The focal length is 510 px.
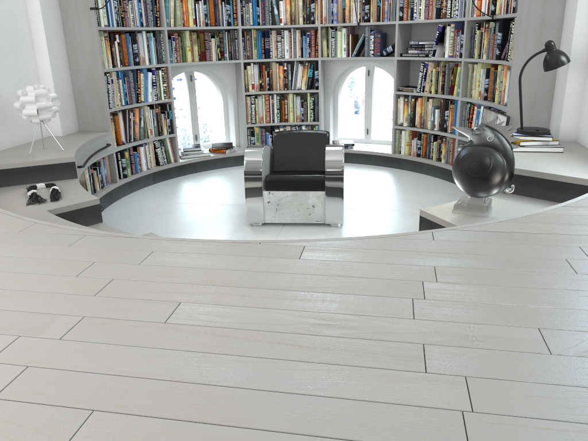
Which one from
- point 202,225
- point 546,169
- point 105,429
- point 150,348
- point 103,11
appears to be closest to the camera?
point 105,429

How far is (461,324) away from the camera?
1.53 m

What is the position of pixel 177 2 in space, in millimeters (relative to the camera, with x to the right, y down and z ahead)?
(-1266, -2213, 5544)

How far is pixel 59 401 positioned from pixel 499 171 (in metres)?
2.36

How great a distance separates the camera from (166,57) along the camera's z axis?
219 inches

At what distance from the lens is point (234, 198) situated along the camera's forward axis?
16.7 ft

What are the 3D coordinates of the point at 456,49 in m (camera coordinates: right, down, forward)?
(1.65, -1.58, 5.15)

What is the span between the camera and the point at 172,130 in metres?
5.81

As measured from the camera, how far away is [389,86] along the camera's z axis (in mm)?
28855

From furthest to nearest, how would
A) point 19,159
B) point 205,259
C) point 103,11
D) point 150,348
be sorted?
point 103,11 → point 19,159 → point 205,259 → point 150,348

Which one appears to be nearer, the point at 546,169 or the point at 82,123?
the point at 546,169

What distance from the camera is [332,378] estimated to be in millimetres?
1301

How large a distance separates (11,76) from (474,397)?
14.6 ft

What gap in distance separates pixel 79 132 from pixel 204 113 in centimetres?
2029

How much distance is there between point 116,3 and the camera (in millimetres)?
4981

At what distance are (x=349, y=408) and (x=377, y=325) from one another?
378 millimetres

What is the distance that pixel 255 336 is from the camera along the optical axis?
1490 millimetres

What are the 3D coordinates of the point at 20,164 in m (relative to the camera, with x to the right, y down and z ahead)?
(-2.03, -0.30, 3.78)

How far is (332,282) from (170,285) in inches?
22.7

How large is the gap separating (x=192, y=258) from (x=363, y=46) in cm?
469

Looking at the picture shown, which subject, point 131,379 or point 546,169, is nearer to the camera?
point 131,379

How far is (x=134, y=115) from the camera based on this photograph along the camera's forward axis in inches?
211

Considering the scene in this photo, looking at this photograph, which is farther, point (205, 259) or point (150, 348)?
point (205, 259)
